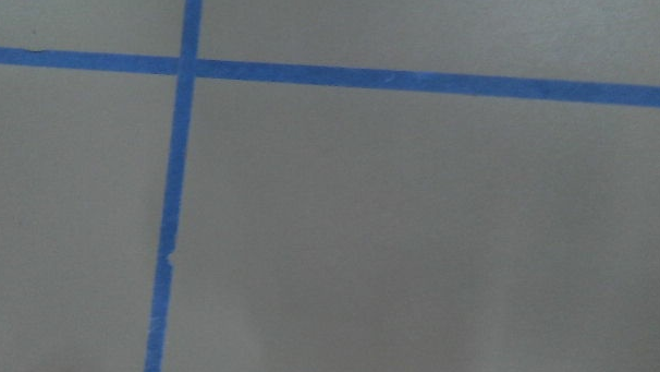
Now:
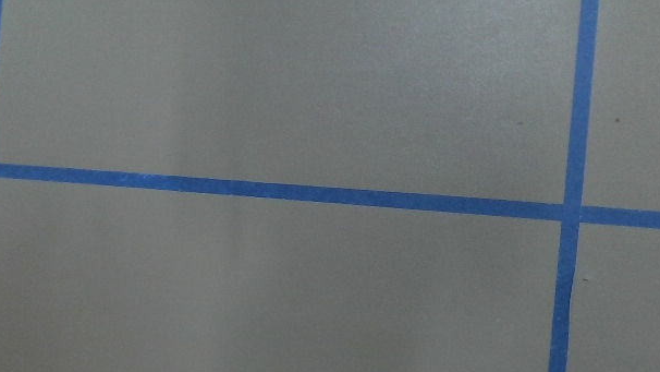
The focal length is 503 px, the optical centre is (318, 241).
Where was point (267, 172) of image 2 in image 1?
[600, 69]
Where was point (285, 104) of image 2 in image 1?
out of view
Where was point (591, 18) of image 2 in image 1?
out of view
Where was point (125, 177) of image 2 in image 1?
[393, 76]
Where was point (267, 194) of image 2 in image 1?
[600, 98]
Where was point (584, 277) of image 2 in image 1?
out of view
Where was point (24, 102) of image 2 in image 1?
out of view
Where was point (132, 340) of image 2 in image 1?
[398, 294]
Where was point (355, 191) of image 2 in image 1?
out of view
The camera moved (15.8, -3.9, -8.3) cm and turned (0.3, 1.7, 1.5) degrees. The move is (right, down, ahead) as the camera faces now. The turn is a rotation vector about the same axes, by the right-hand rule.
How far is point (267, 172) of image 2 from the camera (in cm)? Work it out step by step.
Same point in image 1: (600, 69)
Lens distortion: small
Corrected for the turn = (600, 69) rotated by (-0.3, -1.7, -1.5) degrees = (576, 68)
Shift in x = 576 − 267 = 309 px
Pixels from centre = 576 − 318 = 258 px
Depth = (focal length × move right − pixels from centre × move ahead) / shift = (503 × 15.8 − 258 × (-8.3)) / 309 = (7947.4 − (-2141.4)) / 309 = 10088.8 / 309 = 32.6 cm
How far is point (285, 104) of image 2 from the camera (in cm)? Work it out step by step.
Same point in image 1: out of view, so can't triangulate
Depth ≈ 32.4 cm
